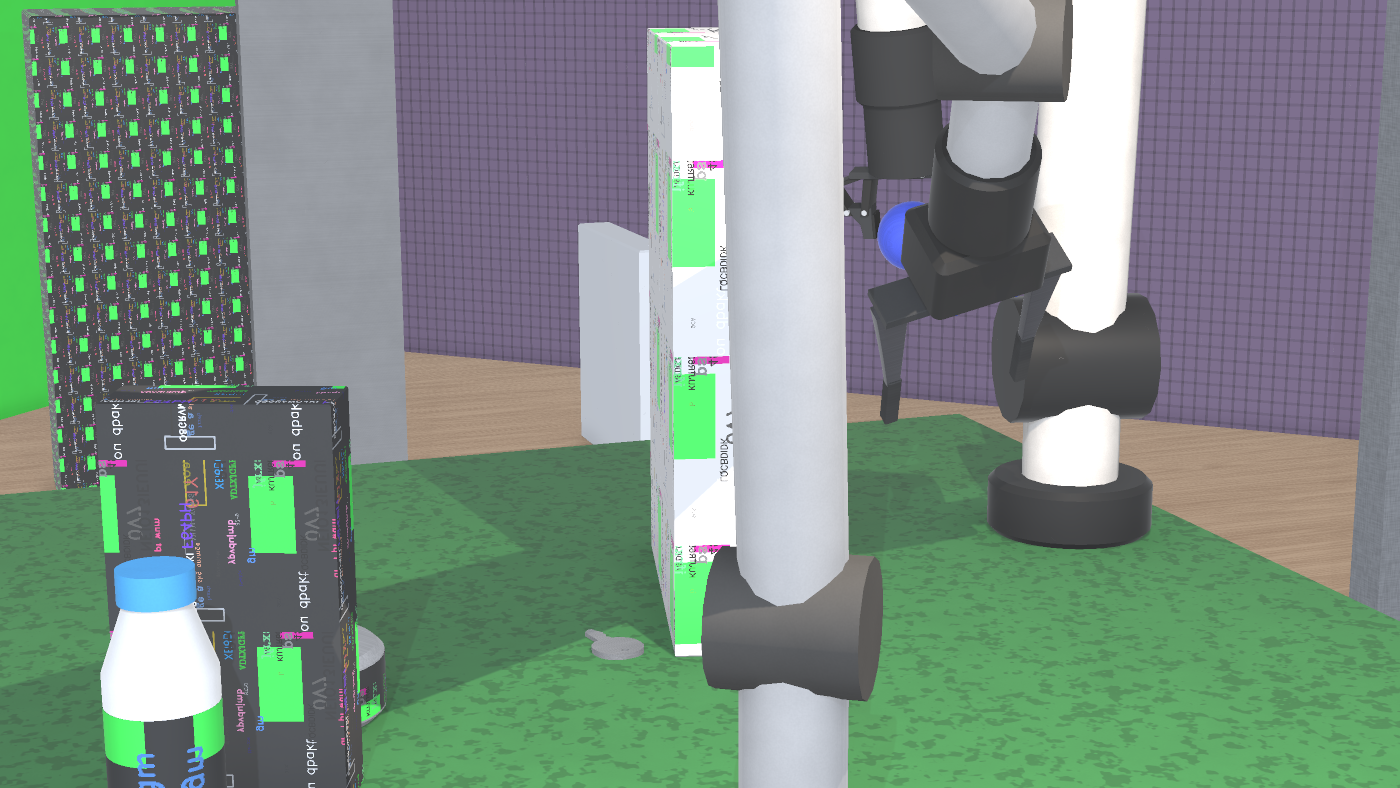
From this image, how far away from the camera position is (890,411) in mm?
1165

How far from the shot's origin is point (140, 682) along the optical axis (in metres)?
0.796

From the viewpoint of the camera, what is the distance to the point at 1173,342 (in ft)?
14.386

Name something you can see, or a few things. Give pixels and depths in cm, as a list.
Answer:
- key (614, 646): 111.0 cm
- box (252, 557): 88.3 cm

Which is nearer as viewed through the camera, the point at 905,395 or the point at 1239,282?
the point at 1239,282

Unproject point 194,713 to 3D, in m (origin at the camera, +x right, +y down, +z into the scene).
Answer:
(-0.192, 0.121, 0.805)

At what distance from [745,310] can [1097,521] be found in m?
0.614

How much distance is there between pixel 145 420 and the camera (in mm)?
872

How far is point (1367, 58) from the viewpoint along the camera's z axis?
4.115 metres

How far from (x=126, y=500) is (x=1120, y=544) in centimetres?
65.0

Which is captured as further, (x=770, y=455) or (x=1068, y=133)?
(x=1068, y=133)

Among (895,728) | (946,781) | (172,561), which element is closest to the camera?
(172,561)

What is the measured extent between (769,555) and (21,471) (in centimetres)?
355.7

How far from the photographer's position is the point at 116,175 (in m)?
3.561

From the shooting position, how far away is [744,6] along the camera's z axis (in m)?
0.687

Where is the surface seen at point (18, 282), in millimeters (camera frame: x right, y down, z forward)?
(-1443, -236, 4497)

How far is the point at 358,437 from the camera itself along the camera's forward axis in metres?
3.310

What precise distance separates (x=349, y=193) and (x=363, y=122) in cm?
11.0
